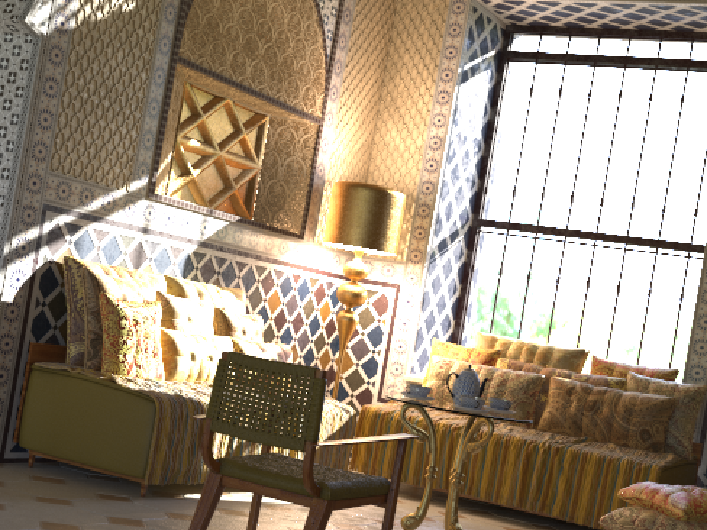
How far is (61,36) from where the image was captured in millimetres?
9468

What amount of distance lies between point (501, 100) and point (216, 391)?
8.33 meters

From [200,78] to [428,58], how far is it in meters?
3.15

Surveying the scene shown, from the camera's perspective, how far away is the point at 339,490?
250 inches

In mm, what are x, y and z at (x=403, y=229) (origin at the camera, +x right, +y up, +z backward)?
(520, 365, -13344)

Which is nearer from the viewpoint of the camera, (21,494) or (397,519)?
(21,494)

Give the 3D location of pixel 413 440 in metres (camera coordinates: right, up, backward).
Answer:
(0.54, -1.59, -11.50)

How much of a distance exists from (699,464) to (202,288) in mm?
4739

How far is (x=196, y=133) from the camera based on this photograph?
11498 millimetres

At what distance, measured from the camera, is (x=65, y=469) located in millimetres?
9631

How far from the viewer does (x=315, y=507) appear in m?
6.28

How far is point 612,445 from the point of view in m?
11.1

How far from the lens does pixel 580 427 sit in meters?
11.3

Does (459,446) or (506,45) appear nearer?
(459,446)

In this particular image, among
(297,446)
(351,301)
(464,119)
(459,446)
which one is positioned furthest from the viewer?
(464,119)

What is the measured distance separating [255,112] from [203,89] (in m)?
0.90

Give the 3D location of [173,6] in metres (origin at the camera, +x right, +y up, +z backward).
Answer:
(-1.46, 2.09, -10.52)

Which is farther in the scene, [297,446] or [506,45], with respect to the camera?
[506,45]

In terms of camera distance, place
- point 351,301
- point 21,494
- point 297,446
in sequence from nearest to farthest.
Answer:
point 297,446, point 21,494, point 351,301

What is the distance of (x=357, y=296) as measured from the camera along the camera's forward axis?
41.0 ft

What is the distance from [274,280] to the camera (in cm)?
1233

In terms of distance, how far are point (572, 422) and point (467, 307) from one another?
2.88 meters

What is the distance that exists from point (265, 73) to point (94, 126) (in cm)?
232
